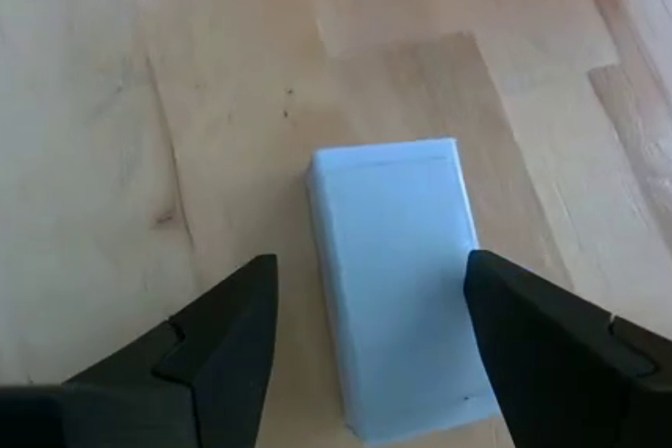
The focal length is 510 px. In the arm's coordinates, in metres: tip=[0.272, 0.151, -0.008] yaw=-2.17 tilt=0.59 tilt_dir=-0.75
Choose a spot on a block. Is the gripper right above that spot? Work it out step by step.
Block: pixel (399, 285)
Where the gripper would land: (385, 285)
Error right in the picture ≈ 0.002 m
Error up in the picture ≈ 0.000 m
Picture right, in the arm's axes = (cos(yaw), sin(yaw)) = (cos(-2.17), sin(-2.17)) = (-0.564, -0.826)
Picture up, in the arm's axes = (-sin(yaw), cos(yaw)) = (0.826, -0.564)
Move = error right × picture right + error up × picture up = 0.002 × (-0.564, -0.826) + 0.000 × (0.826, -0.564) = (-0.001, -0.002) m
Target = tip + move = (0.272, 0.151) + (-0.001, -0.002) = (0.271, 0.149) m
Length of the move = √((-0.001)² + (-0.002)²) = 0.002 m
Lined up (within 0.02 m)? 0.002 < 0.02, so yes
